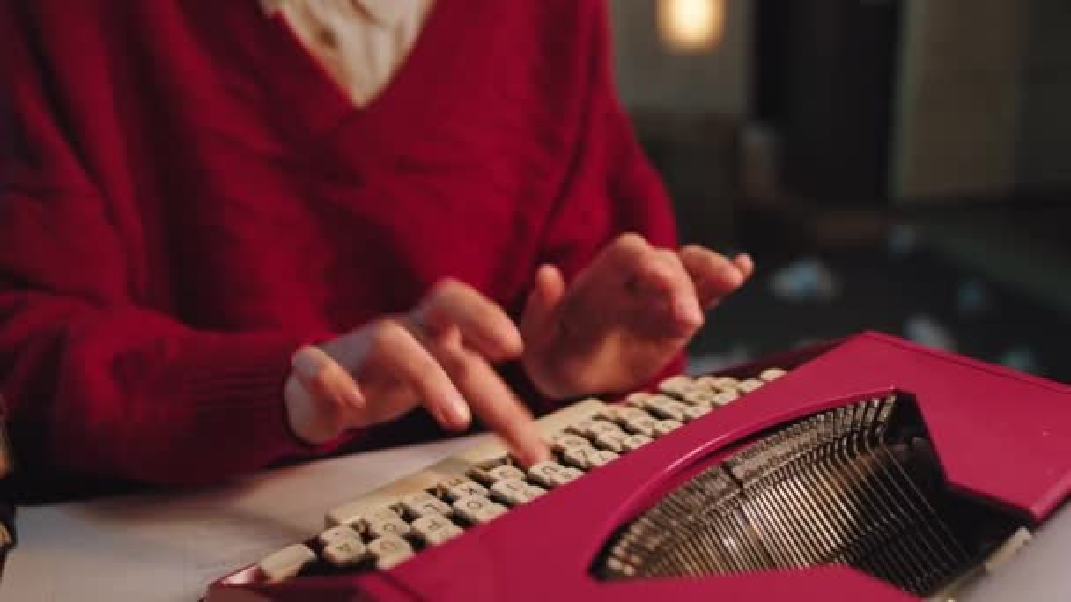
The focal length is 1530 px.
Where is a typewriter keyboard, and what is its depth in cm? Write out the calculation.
Pixel: (495, 479)
Edge pixels: (263, 574), (775, 368)
Size in the image = sqrt((775 - 263)^2 + (574 - 368)^2) = 552 px
Real size ≈ 22.0 cm
Depth = focal length * real size / size in the image = 1530 * 22.0 / 552 = 61.0 cm
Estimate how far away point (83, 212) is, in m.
0.759
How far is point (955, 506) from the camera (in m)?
0.636
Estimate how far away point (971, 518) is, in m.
0.630
